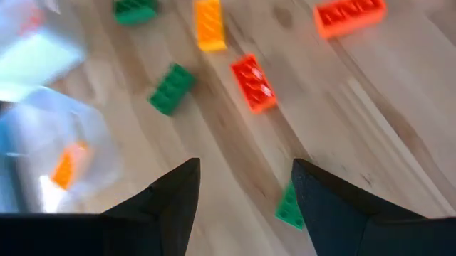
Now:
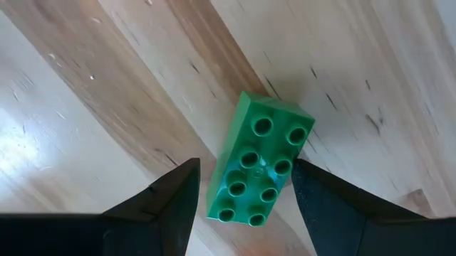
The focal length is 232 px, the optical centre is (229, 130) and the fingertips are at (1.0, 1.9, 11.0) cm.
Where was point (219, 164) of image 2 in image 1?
[284, 193]
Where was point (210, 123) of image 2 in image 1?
[281, 171]
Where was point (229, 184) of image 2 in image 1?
[286, 199]
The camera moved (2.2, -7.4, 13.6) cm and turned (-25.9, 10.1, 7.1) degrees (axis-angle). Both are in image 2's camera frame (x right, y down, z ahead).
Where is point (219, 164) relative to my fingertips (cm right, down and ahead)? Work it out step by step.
Same point in image 1: (284, 193)
Lens distortion: small
Corrected for the turn = (284, 193) rotated by (25.9, -10.1, -7.1) degrees = (242, 81)
Shift in y = 81 − 164 = -83 px
Pixels from centre = 81 − 130 = -49 px
Depth = (focal length × move down − pixels from centre × move ahead) ÷ shift = (232 × (-7.4) − (-49) × 13.6) ÷ (-83) = (-1716.8 − (-666.4)) ÷ (-83) = -1050.4 ÷ (-83) = 12.7 cm
Right of the camera = (x − centre x) × depth ÷ focal length = (219 − 229) × 12.7 ÷ 232 = -0.5 cm
Down from the camera = (y − centre y) × depth ÷ focal length = (164 − 130) × 12.7 ÷ 232 = 1.9 cm
From the fingertips = (right, down, depth) − fingertips = (-0.5, 1.9, 12.7) − (1.0, 1.9, 11.0) = (-1.5, 0.0, 1.7) cm
Between the fingers? no
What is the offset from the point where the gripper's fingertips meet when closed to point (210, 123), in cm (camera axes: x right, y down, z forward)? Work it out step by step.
Same point in image 1: (281, 171)
Lens distortion: small
Corrected for the turn = (281, 171) rotated by (25.9, -10.1, -7.1) degrees = (238, 60)
Shift in y = 60 − 123 = -63 px
Pixels from centre = 60 − 130 = -70 px
Depth = (focal length × move down − pixels from centre × move ahead) ÷ shift = (232 × (-7.4) − (-70) × 13.6) ÷ (-63) = (-1716.8 − (-952)) ÷ (-63) = -764.8 ÷ (-63) = 12.1 cm
Right of the camera = (x − centre x) × depth ÷ focal length = (210 − 229) × 12.1 ÷ 232 = -1.0 cm
Down from the camera = (y − centre y) × depth ÷ focal length = (123 − 130) × 12.1 ÷ 232 = -0.4 cm
From the fingertips = (right, down, depth) − fingertips = (-1.0, -0.4, 12.1) − (1.0, 1.9, 11.0) = (-2.0, -2.3, 1.1) cm
Between the fingers? no
